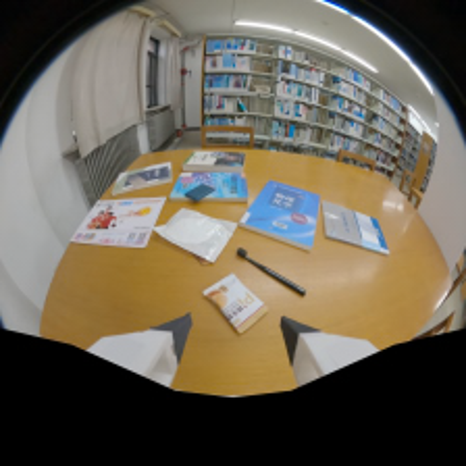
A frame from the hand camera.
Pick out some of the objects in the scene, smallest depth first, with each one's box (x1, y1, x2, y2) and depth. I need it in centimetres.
- black toothbrush: [237, 248, 306, 295], 35.1 cm
- white plastic package: [154, 208, 237, 262], 45.0 cm
- colorful magazine: [71, 198, 166, 248], 48.6 cm
- colorful magazine: [322, 202, 389, 254], 51.5 cm
- blue book: [239, 181, 320, 250], 52.8 cm
- blue book: [169, 173, 248, 202], 61.9 cm
- wooden chair: [337, 150, 377, 171], 101.2 cm

